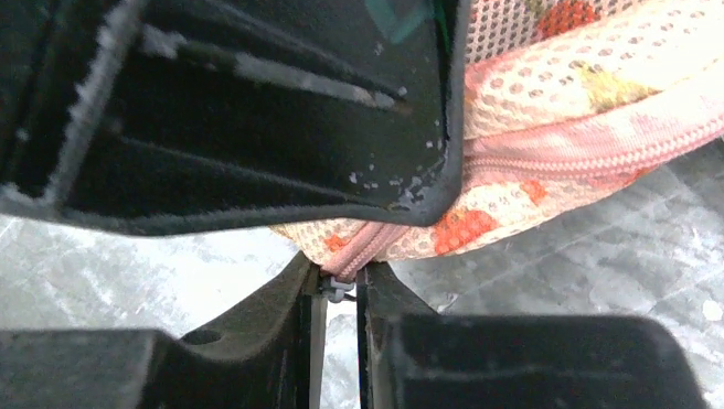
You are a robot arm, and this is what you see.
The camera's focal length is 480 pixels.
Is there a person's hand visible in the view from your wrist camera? No, there isn't.
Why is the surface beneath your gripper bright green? It isn't green; it's mottled gray.
Which one is less deep in the scene, the point at (688, 273) or the point at (341, 243)? the point at (341, 243)
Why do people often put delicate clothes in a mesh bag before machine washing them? The bag helps keep them from snagging, stretching or tangling with other laundry.
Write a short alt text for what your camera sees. Black gripper fingers pinch the end of a patterned mesh fabric item over a mottled gray surface.
What is the depth value of the pink zipper located at (559, 157)? Round it. Spell it out. nine centimetres
